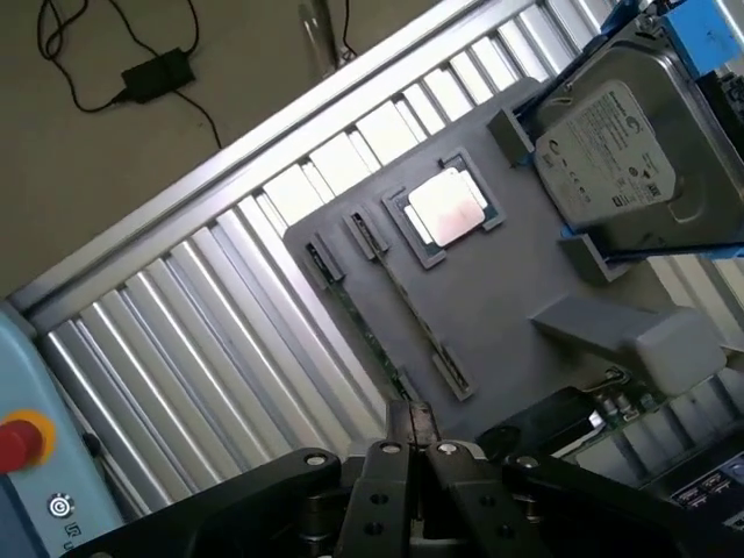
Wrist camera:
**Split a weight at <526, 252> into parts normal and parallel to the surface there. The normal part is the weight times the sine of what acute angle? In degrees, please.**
approx. 90°

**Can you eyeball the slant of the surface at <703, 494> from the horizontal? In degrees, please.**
approx. 86°

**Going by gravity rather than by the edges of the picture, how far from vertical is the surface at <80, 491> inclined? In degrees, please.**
approx. 85°

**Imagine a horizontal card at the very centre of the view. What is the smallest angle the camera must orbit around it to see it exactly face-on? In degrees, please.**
approx. 2°

